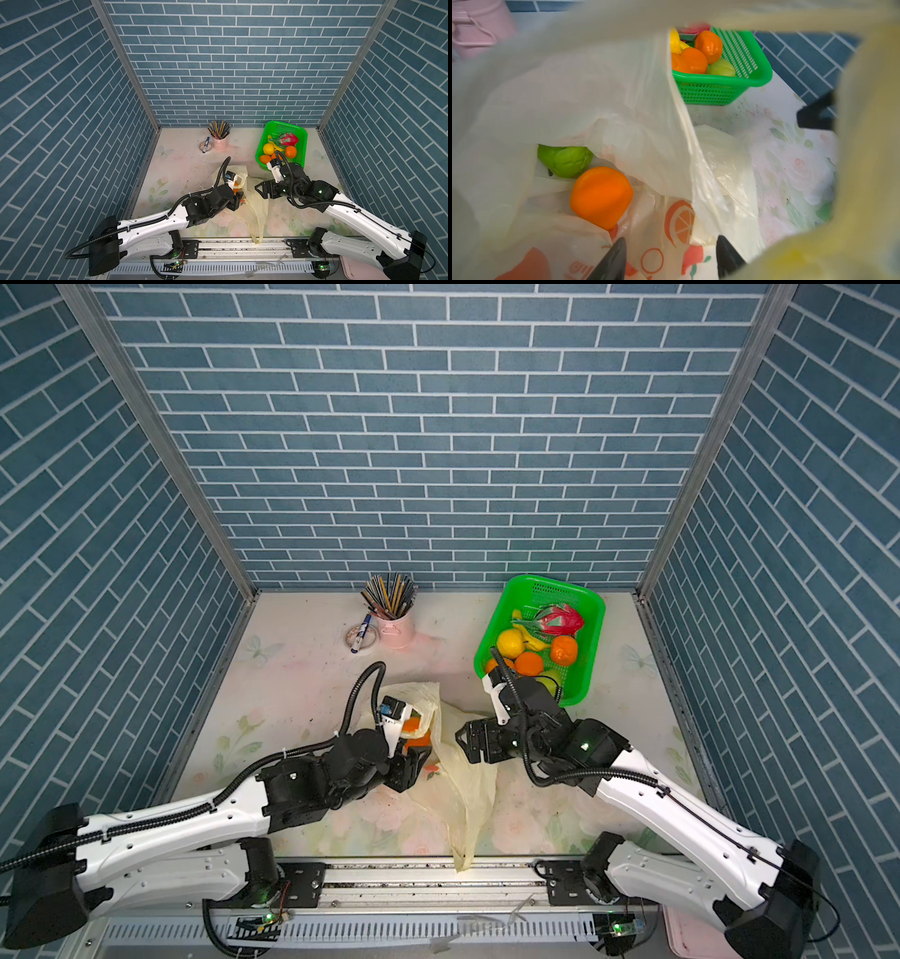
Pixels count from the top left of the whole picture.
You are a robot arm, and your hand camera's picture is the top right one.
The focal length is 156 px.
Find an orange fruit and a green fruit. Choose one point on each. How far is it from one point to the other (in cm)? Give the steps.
Orange fruit: at (600, 196), depth ≈ 19.4 cm
Green fruit: at (564, 159), depth ≈ 20.0 cm
Offset across the image ≈ 6.5 cm
Depth offset = 20.0 − 19.4 = 0.6 cm
Distance = √(offset across the image² + depth offset²) = √(6.5² + 0.6²) = 6.5 cm
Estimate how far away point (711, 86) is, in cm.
29.9
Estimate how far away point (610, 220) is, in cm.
20.2
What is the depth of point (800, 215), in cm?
30.9
